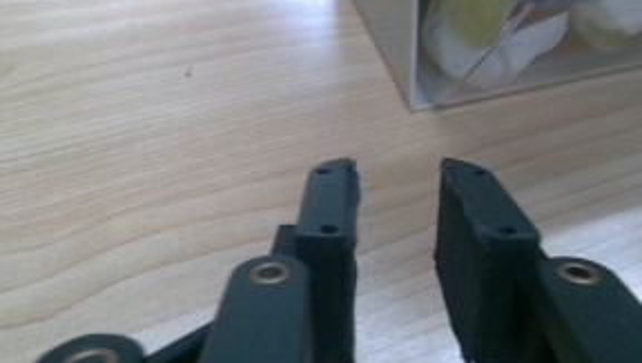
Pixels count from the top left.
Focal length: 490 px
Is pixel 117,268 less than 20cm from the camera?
Yep.
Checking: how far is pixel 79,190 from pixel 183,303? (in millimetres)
~65mm.
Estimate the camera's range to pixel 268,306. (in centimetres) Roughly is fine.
~7cm.
